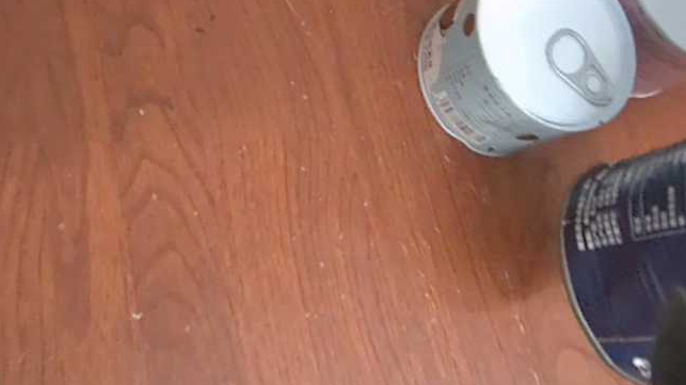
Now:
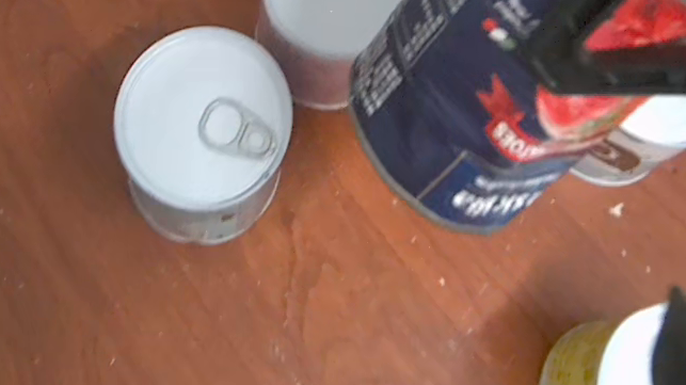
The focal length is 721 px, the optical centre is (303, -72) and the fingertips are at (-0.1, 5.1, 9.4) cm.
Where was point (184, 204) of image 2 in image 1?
[504, 106]
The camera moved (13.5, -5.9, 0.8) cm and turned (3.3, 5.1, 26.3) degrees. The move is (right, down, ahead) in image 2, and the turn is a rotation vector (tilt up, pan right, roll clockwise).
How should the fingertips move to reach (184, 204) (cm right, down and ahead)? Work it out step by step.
In image 1: (504, 106)
Lens distortion: small
Corrected for the turn = (504, 106) rotated by (-3.3, -5.1, -26.3) degrees = (506, 52)
Shift in x = 506 − 184 = 322 px
Pixels from centre = 506 − 303 = 203 px
Depth = (focal length × move right − pixels from centre × move ahead) / shift = (721 × 13.5 − 203 × 0.8) / 322 = (9733.5 − 162.4) / 322 = 9571.1 / 322 = 29.7 cm
Right of the camera ≈ -4.9 cm
Down from the camera ≈ 10.6 cm
From the fingertips = (right, down, depth) − fingertips = (-4.9, 10.6, 29.7) − (-0.1, 5.1, 9.4) = (-4.8, 5.5, 20.3) cm
Between the fingers? no
